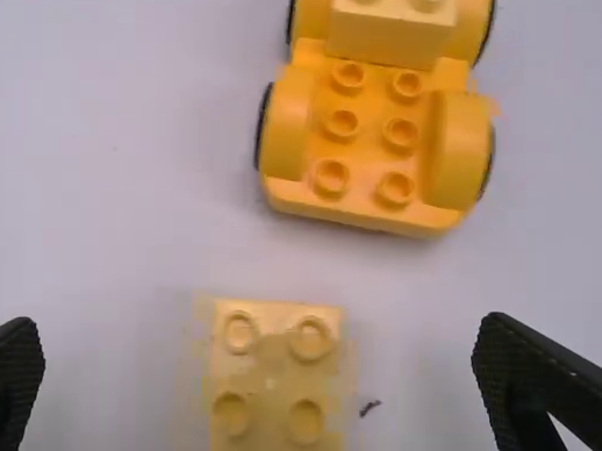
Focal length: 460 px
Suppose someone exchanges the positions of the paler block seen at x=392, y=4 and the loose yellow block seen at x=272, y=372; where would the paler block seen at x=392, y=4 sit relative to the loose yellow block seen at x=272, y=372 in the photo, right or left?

left

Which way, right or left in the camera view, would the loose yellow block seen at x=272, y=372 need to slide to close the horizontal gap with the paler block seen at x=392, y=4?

right

